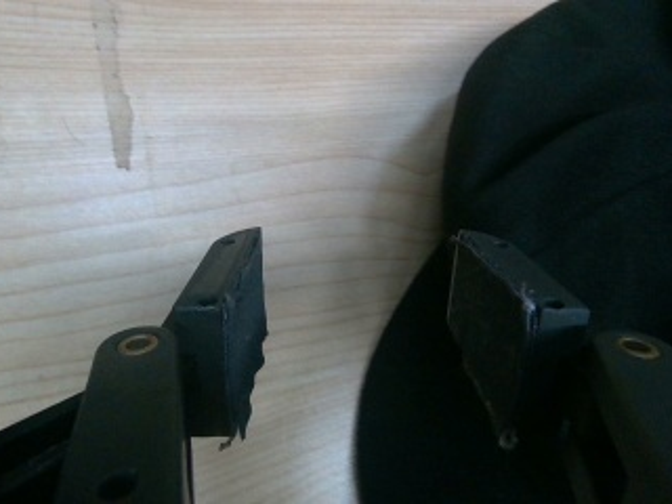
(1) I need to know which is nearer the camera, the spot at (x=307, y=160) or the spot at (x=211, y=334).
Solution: the spot at (x=211, y=334)
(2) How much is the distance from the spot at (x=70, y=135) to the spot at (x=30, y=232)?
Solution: about 4.0 cm
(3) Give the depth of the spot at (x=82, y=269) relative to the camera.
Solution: about 15.9 cm
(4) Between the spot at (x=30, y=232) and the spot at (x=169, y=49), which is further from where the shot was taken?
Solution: the spot at (x=169, y=49)
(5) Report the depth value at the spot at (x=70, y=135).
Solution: about 16.8 cm
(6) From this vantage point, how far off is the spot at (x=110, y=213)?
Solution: about 16.5 cm
